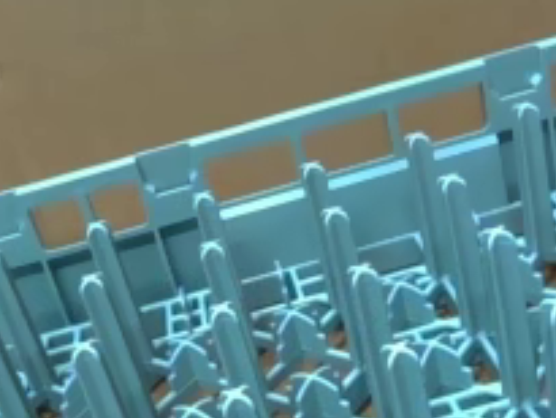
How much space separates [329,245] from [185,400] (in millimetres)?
101

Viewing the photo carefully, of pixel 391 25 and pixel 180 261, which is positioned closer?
pixel 180 261

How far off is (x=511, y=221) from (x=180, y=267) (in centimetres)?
17.7

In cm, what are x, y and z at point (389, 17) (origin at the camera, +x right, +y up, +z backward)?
(7.2, 12.5, -58.6)

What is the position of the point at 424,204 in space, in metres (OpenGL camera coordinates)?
(0.073, 0.002, -0.446)

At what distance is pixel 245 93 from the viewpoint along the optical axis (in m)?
0.598

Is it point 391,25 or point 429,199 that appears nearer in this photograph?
point 429,199

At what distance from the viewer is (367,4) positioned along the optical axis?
58.1 cm

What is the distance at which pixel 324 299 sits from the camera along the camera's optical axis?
1.461 feet

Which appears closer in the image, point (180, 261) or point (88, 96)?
point (180, 261)

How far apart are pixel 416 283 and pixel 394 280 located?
0.011 meters

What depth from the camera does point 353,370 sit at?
38.9cm

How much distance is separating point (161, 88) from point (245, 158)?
0.298 feet

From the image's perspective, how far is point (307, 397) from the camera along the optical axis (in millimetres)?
366

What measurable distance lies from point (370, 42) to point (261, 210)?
0.615 ft

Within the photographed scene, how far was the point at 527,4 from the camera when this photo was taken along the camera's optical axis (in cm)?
59.0

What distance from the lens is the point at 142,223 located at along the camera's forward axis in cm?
46.6

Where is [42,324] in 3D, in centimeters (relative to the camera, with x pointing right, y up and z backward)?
(-12.6, -6.1, -46.1)

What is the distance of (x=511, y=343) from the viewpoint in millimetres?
346

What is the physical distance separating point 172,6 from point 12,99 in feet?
0.410

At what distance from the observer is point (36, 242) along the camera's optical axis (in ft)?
1.499
